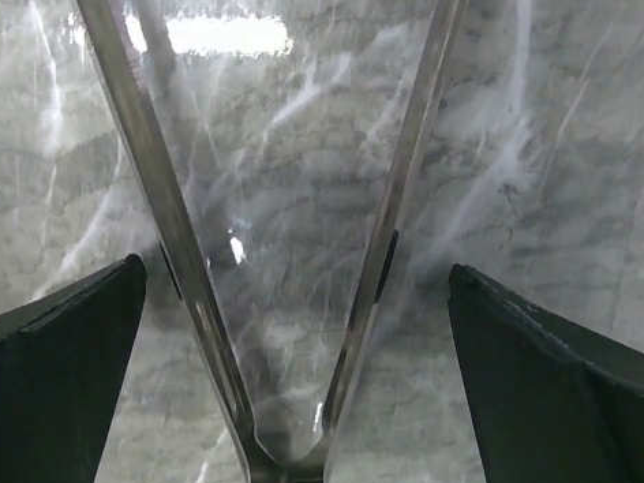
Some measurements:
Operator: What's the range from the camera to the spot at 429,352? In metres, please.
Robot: Estimated at 0.163 m.
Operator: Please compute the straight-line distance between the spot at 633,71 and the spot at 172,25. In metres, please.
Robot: ~0.118 m
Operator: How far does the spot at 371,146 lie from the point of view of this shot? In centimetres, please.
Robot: Approximately 14.2 cm.
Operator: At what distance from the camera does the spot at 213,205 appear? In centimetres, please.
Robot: That's 14.9 cm.
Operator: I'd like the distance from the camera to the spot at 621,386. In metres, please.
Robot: Its depth is about 0.069 m.
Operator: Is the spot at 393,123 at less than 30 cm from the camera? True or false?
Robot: True.
